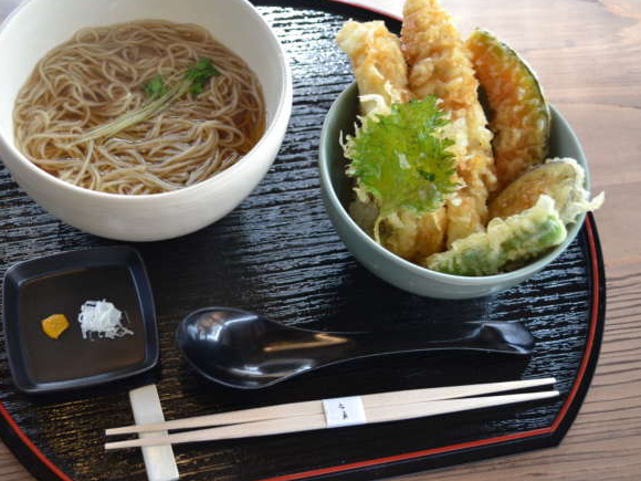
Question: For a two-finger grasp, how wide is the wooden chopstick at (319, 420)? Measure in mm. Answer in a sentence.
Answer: The real-world width of the wooden chopstick at (319, 420) is close to 7 millimeters.

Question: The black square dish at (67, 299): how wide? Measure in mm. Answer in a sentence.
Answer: The real width of the black square dish at (67, 299) is roughly 79 millimeters.

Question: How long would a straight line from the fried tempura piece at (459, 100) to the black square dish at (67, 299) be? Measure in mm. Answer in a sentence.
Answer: The 3D distance between the fried tempura piece at (459, 100) and the black square dish at (67, 299) comes to 228 millimeters.

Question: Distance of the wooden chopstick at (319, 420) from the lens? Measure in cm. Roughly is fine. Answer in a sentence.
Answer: The distance from the camera to the wooden chopstick at (319, 420) is 45 centimeters.

